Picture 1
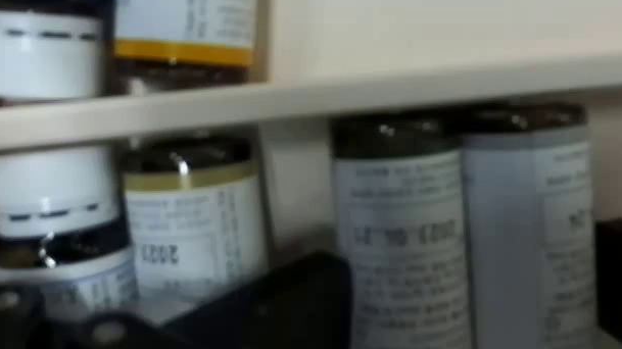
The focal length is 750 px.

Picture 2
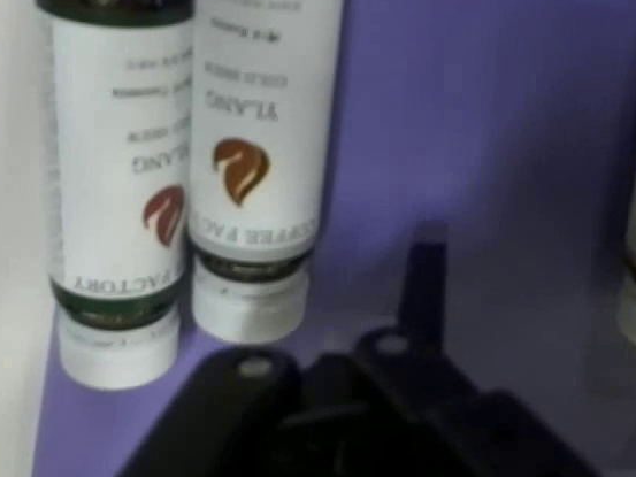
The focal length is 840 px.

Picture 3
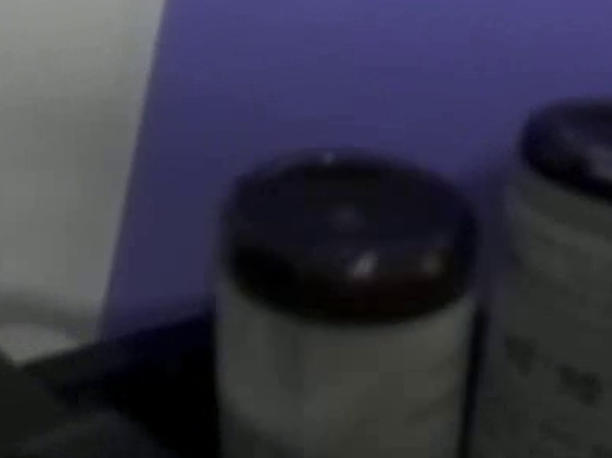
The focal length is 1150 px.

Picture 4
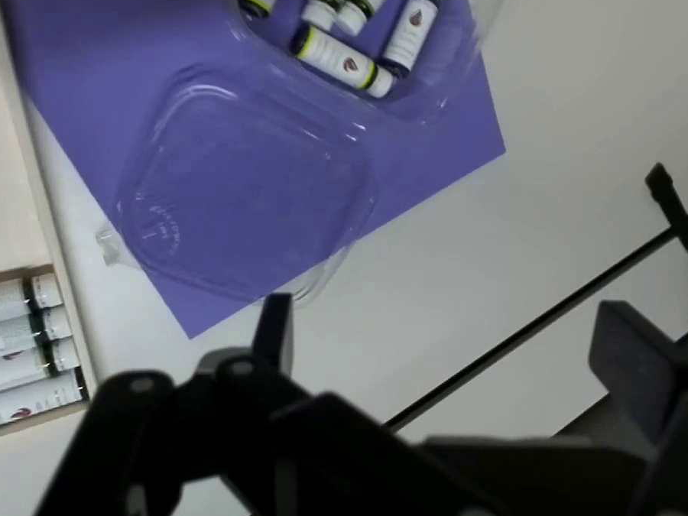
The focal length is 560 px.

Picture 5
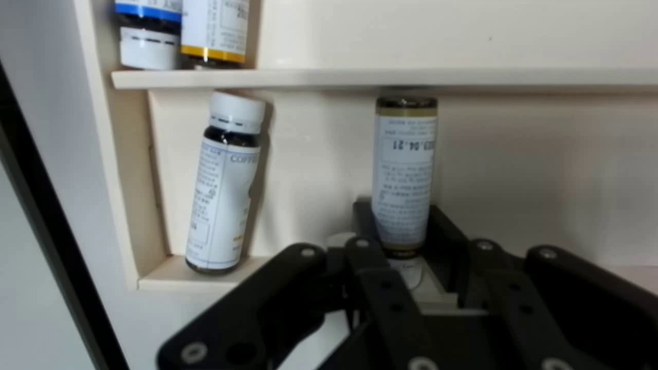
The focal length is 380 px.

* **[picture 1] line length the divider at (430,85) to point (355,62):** 1.9 cm
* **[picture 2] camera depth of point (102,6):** 13.6 cm
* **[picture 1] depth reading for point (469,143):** 13.3 cm
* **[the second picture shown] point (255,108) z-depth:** 14.5 cm
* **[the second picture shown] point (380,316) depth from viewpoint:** 19.5 cm
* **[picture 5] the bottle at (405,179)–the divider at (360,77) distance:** 4.4 cm
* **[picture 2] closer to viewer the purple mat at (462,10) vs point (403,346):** point (403,346)
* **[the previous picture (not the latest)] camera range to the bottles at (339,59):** 39.5 cm
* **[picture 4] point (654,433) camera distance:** 13.4 cm
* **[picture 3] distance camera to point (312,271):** 10.9 cm
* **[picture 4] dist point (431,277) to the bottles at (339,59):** 22.2 cm
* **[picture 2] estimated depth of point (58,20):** 13.9 cm
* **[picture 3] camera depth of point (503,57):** 14.2 cm
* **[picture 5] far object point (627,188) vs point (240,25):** point (627,188)
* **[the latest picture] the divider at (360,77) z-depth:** 14.9 cm
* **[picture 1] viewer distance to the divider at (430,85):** 12.9 cm
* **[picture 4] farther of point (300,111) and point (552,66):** point (552,66)
